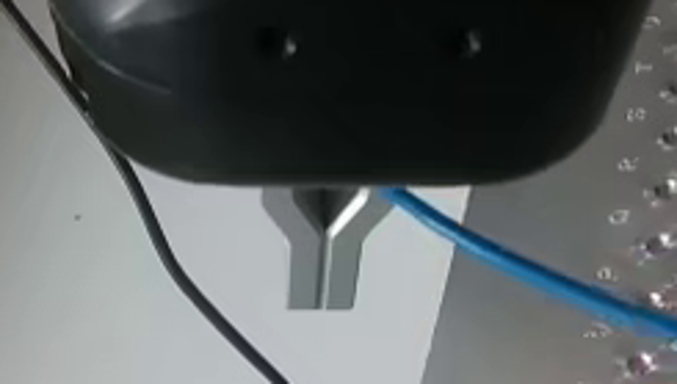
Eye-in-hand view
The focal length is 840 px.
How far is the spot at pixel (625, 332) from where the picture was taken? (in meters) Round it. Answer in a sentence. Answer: Measured from the camera, the spot at pixel (625, 332) is 0.26 m away.
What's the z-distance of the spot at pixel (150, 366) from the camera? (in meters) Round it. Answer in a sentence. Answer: The picture puts the spot at pixel (150, 366) at a depth of 1.20 m.
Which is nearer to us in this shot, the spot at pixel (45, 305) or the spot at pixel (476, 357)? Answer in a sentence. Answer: Between the spot at pixel (45, 305) and the spot at pixel (476, 357), the lens is nearest to the spot at pixel (476, 357).
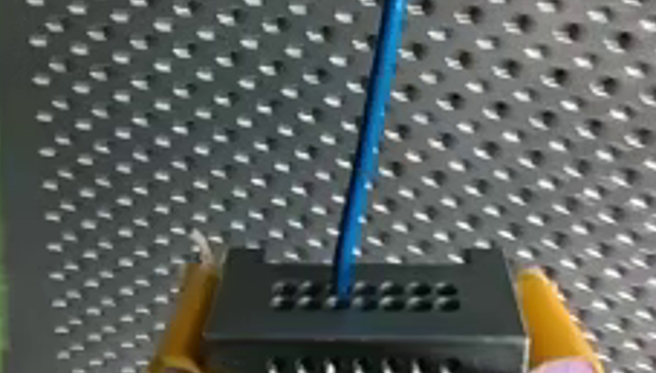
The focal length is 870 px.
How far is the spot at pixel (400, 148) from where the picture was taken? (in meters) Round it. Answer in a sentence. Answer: Measured from the camera, the spot at pixel (400, 148) is 0.39 m away.
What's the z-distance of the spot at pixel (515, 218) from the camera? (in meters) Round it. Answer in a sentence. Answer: The picture puts the spot at pixel (515, 218) at a depth of 0.40 m.
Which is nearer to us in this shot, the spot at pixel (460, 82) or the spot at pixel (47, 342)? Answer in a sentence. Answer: Between the spot at pixel (460, 82) and the spot at pixel (47, 342), the lens is nearest to the spot at pixel (460, 82).
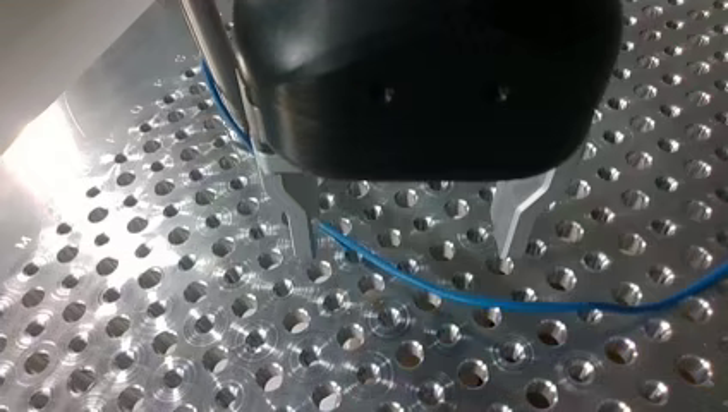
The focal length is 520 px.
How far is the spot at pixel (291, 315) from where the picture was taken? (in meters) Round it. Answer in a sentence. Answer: Measured from the camera, the spot at pixel (291, 315) is 0.18 m away.
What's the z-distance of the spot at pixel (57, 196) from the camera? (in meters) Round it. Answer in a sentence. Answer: The picture puts the spot at pixel (57, 196) at a depth of 0.23 m.
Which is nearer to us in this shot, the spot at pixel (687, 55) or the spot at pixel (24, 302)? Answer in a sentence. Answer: Between the spot at pixel (687, 55) and the spot at pixel (24, 302), the lens is nearest to the spot at pixel (24, 302).
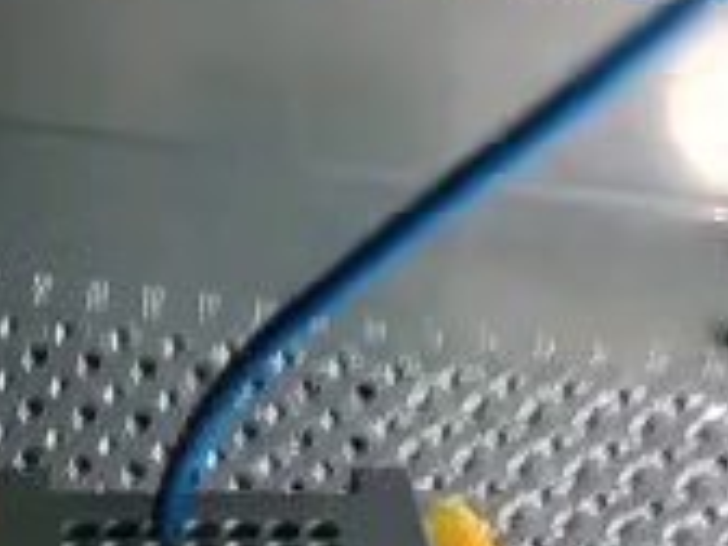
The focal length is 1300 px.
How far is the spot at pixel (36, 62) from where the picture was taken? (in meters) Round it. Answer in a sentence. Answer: Measured from the camera, the spot at pixel (36, 62) is 0.44 m away.
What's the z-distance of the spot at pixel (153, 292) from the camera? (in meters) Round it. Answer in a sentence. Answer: The picture puts the spot at pixel (153, 292) at a depth of 0.46 m.
